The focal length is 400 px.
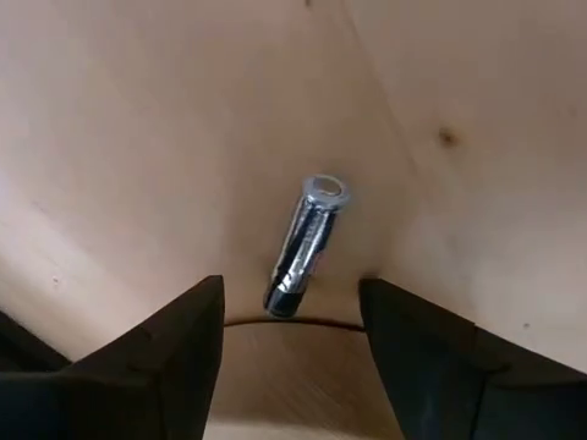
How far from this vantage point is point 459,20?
0.067 metres

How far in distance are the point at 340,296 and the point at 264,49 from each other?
0.070 m

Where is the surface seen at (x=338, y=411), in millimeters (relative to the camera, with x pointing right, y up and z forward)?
(11, -49, 102)

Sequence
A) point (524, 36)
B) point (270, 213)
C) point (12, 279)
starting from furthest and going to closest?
point (12, 279)
point (270, 213)
point (524, 36)

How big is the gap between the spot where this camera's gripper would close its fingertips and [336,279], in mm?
10

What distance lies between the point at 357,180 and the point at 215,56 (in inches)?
1.54

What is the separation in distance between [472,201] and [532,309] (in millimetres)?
42

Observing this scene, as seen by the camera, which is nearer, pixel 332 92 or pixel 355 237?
pixel 332 92

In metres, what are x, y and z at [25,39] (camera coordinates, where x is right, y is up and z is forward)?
(-0.055, 0.037, 0.077)

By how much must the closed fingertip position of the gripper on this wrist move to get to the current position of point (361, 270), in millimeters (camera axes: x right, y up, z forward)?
(15, 7, -3)

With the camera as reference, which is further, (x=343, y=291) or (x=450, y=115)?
(x=343, y=291)

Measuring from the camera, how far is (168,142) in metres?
0.088

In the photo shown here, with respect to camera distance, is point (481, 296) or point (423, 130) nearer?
point (423, 130)

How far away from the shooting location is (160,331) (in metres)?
0.068

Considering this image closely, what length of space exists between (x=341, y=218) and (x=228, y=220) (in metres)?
0.029

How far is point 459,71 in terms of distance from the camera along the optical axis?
0.072 m

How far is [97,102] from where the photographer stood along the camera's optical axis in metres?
0.084

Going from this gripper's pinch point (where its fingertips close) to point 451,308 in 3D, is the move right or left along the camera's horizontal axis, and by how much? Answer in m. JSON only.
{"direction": "right", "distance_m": 0.041}

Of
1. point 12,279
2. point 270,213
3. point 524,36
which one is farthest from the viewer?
point 12,279

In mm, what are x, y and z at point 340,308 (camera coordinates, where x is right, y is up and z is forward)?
(14, -26, 118)

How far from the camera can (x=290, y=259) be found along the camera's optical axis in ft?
0.337

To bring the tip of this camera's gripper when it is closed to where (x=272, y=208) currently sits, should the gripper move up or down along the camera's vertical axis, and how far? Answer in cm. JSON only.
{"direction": "up", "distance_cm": 2.3}

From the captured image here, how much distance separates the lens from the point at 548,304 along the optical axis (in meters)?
0.106

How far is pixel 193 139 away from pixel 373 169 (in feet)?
0.131

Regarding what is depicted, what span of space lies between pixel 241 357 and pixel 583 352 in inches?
3.83

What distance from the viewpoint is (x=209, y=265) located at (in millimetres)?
114

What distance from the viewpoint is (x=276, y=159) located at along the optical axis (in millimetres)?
88
